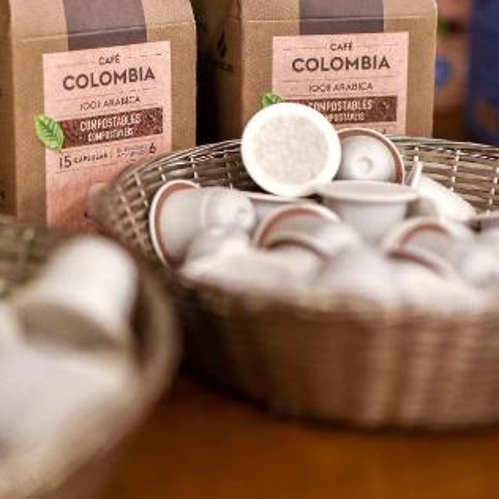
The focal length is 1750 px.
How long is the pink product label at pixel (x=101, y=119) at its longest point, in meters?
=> It's 0.070 m long.
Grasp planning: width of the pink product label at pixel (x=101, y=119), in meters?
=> Looks like 0.048 m.
